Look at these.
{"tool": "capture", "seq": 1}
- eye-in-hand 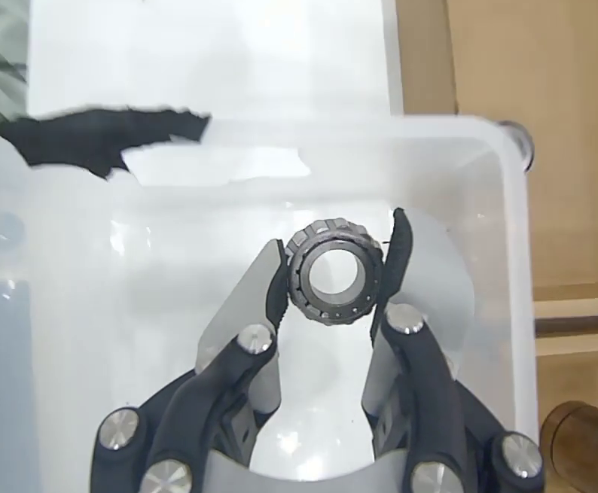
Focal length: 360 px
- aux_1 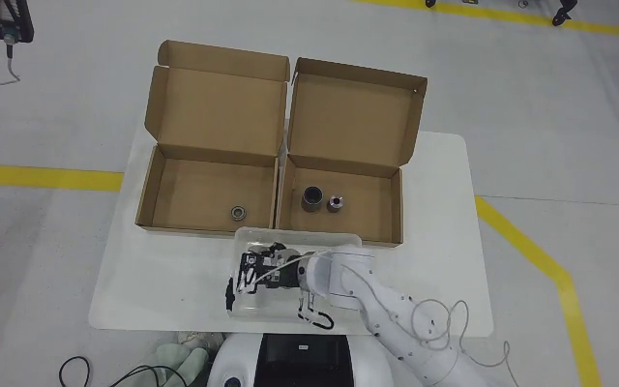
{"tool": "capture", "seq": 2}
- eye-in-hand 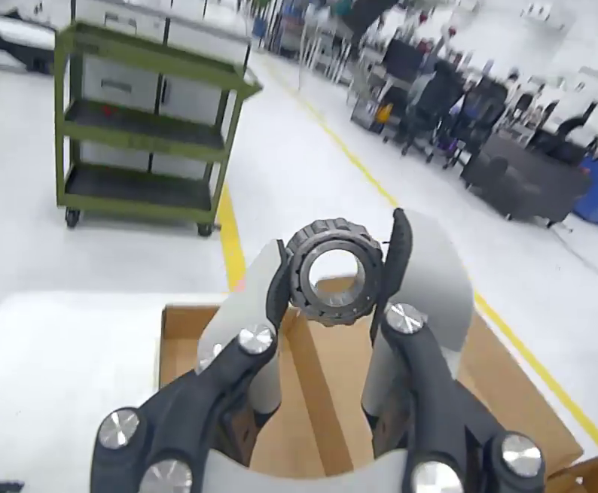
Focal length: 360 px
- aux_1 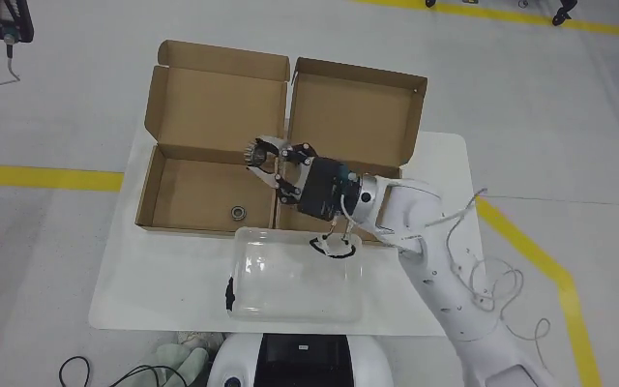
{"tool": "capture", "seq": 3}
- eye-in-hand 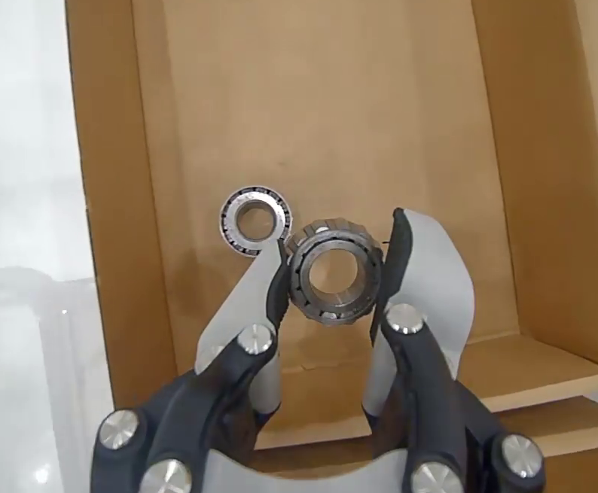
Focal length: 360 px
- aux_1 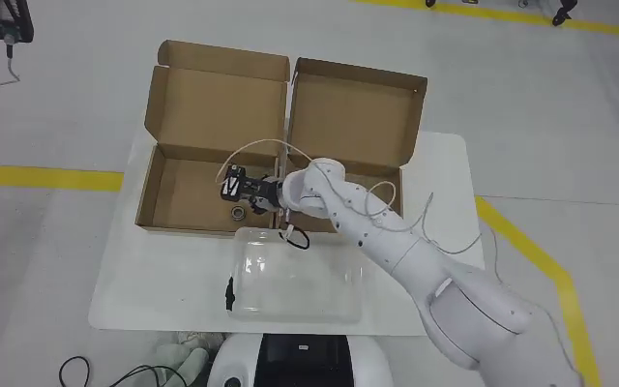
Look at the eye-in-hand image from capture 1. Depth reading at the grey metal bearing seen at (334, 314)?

It's 12.5 cm away.

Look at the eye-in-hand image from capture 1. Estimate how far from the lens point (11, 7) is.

Depth: 46.0 cm.

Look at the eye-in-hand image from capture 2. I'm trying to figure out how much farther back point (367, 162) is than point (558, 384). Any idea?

Point (367, 162) is farther by 177.3 cm.

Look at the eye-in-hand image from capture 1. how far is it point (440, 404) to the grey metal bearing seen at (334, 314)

approx 5.9 cm

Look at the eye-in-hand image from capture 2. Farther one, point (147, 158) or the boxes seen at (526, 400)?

Point (147, 158) is deeper.

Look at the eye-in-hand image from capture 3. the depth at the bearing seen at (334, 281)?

Looks like 20.4 cm.

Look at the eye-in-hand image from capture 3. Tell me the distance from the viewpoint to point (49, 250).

About 21.2 cm.

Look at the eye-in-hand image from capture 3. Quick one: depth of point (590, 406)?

About 15.0 cm.

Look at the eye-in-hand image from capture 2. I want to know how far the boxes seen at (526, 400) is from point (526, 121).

About 407.1 cm, straight-line.

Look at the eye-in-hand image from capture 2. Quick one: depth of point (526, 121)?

It's 359.9 cm away.

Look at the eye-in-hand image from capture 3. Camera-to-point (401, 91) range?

Estimated at 20.3 cm.

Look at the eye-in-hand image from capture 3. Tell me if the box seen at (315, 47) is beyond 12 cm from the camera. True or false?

True.

